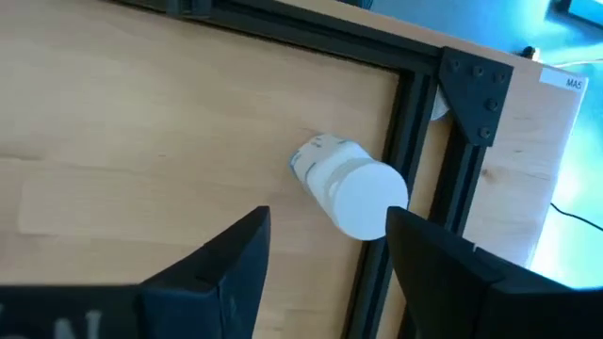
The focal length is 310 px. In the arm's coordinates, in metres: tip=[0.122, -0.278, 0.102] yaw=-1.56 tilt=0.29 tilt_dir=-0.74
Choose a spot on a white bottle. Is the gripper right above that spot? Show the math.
White bottle: at (344, 184)
Where the gripper would land: (284, 171)
Gap right in the picture ≈ 0.017 m
Gap up in the picture ≈ 0.006 m, ignoring height (the point only appears below the landing spot because of the viewpoint)
Picture right, in the arm's axes = (cos(yaw), sin(yaw)) = (cos(-1.56), sin(-1.56)) = (0.011, -1.000)
Picture up, in the arm's axes = (-sin(yaw), cos(yaw)) = (1.000, 0.011)
Move = gap right * picture right + gap up * picture up = 0.017 * (0.011, -1.000) + 0.006 * (1.000, 0.011) = (0.006, -0.017) m
New position = tip + move = (0.122, -0.278) + (0.006, -0.017) = (0.128, -0.295) m
Distance to move = sqrt(0.006^2 + (-0.017)^2) = 0.018 m
Lined up (within 0.02 m)? 0.018 < 0.02, so yes
